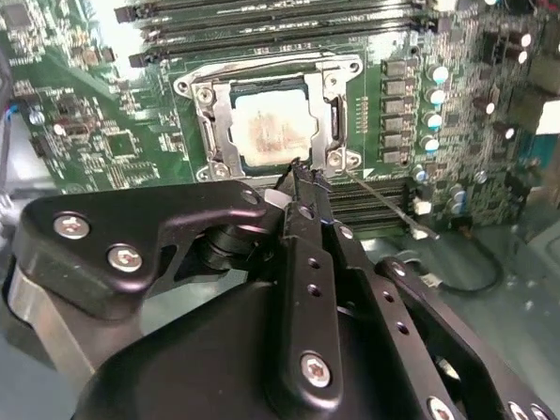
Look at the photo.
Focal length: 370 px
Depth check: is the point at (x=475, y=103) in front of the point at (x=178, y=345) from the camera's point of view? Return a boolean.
False
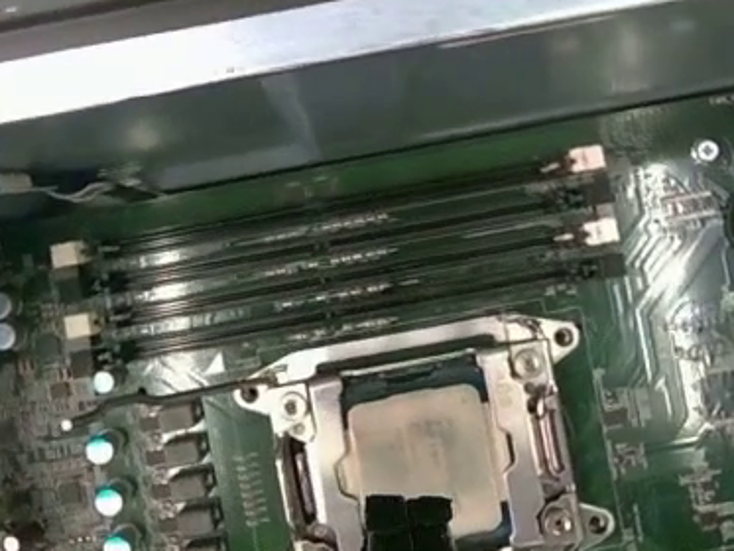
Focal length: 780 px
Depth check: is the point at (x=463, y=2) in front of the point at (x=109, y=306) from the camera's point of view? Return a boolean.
True
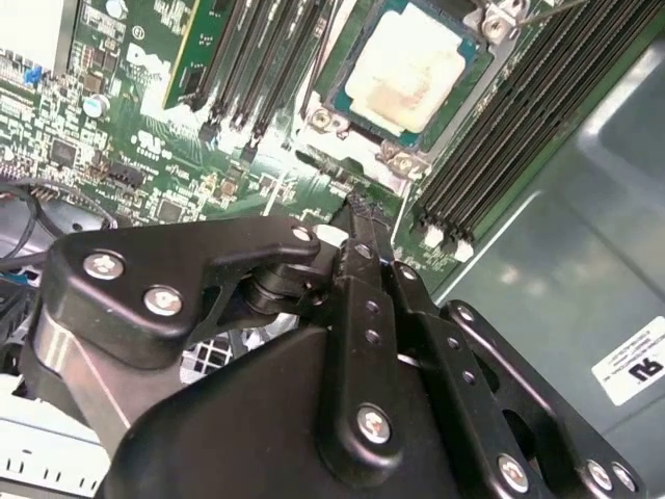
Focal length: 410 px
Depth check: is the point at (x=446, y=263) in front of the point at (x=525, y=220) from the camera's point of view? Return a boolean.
False
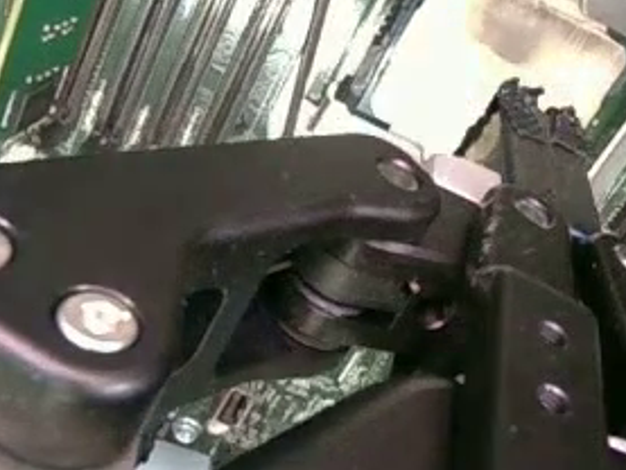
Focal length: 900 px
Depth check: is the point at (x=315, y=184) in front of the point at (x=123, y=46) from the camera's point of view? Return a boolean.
True
